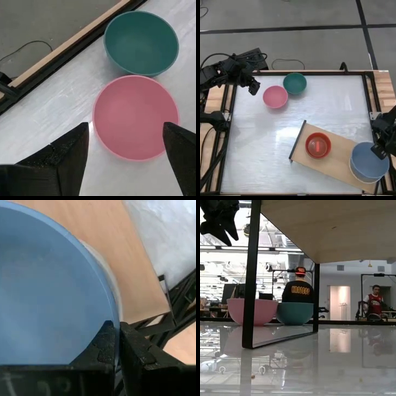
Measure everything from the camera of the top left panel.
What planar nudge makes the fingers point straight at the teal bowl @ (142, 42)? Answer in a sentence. Move 6.2 cm to the right and 4.1 cm up to align with the teal bowl @ (142, 42).
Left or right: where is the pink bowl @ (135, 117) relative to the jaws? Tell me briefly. right
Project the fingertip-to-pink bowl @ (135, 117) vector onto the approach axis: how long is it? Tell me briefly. Estimated 23.3 cm.
